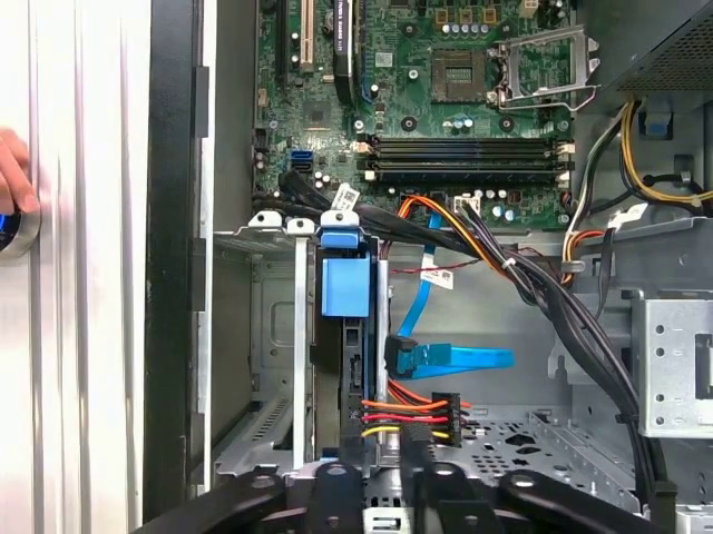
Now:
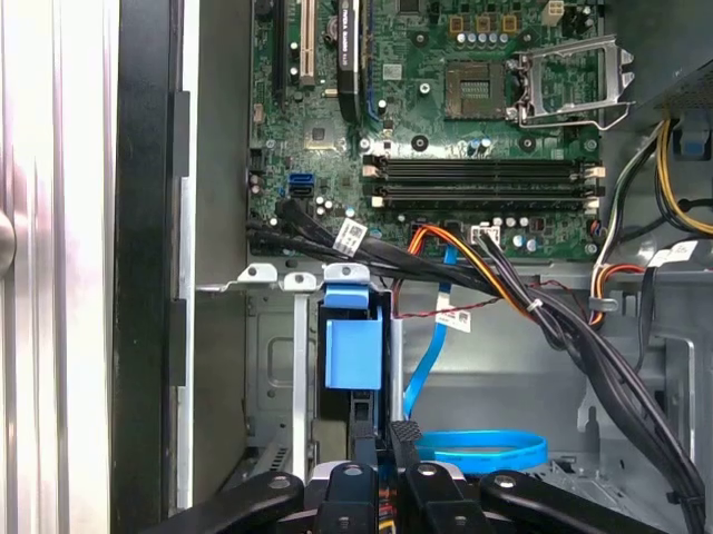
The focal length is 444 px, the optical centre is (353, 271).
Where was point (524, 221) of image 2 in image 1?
[502, 194]
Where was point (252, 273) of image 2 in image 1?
[260, 219]
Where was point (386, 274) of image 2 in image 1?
[376, 234]
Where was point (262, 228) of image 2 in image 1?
[266, 198]
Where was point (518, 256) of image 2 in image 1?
[498, 226]
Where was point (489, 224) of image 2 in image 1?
[470, 195]
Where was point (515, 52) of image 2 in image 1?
[495, 42]
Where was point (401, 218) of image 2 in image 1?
[391, 191]
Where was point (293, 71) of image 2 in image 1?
[294, 59]
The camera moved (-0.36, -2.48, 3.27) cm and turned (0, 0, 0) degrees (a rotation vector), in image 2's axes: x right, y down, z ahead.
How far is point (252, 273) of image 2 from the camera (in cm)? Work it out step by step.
Same point in image 1: (260, 219)
Lens distortion: small
With the camera's turn undone = (260, 219) rotated by (0, 0, 0) degrees = (260, 219)
Parallax in y = 219 - 273 = -54 px
Pixels from centre = 219 - 271 = -52 px
Depth = (focal length × move down - pixels from centre × move ahead) / parallax = (444 × (-2.48) - (-52) × 3.27) / (-54) = (-1101.12 - (-170.04)) / (-54) = -931.08 / (-54) = 17.2 cm
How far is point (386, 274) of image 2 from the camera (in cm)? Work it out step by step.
Same point in image 1: (376, 234)
Lens distortion: small
With the camera's turn undone = (376, 234) rotated by (0, 0, 0) degrees = (376, 234)
Parallax in y = 234 - 274 = -40 px
Pixels from centre = 234 - 271 = -37 px
Depth = (focal length × move down - pixels from centre × move ahead) / parallax = (444 × (-2.48) - (-37) × 3.27) / (-40) = (-1101.12 - (-120.99)) / (-40) = -980.13 / (-40) = 24.5 cm
